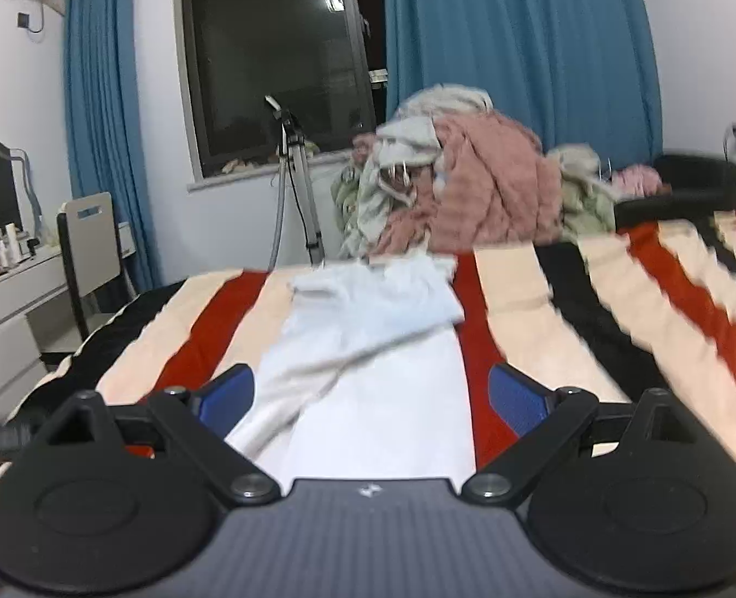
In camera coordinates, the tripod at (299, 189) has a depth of 1.55 m.
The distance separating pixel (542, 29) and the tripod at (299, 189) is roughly 1.37 m.
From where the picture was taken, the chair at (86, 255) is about 1.25 m away.
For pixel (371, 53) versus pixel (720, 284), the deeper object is pixel (371, 53).
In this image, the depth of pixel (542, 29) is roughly 1.46 m.
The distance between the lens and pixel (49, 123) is 1.49 m.
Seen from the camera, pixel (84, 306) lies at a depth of 1.56 m.
